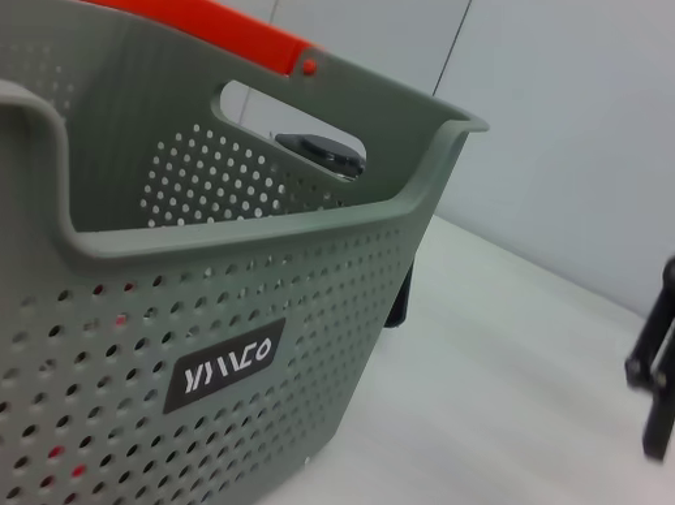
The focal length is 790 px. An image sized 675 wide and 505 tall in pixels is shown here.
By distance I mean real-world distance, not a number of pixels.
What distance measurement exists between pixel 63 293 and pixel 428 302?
51.4 centimetres

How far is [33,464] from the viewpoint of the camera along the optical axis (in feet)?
0.710

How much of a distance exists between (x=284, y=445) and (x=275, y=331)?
0.279ft

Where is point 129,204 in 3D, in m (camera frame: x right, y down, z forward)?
(-0.132, -0.030, 0.507)

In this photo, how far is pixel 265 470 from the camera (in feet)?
1.132

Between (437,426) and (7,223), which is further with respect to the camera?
(437,426)

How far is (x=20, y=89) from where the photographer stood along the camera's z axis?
154 millimetres

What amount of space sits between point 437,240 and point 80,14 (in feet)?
1.701

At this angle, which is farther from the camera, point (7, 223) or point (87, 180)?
point (87, 180)

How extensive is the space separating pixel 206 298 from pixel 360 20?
0.778 meters

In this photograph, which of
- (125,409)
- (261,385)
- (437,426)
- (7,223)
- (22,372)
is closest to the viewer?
(7,223)

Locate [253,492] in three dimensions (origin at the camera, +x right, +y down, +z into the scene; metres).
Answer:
(-0.036, 0.104, 0.346)

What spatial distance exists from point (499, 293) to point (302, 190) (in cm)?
37.7

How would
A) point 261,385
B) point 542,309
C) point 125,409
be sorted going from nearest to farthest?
1. point 125,409
2. point 261,385
3. point 542,309

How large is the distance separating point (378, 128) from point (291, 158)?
6.1cm

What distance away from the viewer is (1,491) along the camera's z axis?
0.697 feet

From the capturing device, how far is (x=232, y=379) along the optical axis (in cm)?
27.8

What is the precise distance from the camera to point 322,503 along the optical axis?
38.5cm

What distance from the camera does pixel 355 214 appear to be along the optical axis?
0.953ft

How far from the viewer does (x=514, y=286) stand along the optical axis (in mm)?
819

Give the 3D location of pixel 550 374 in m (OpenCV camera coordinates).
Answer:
(0.168, 0.096, 0.632)

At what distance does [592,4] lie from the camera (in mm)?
862
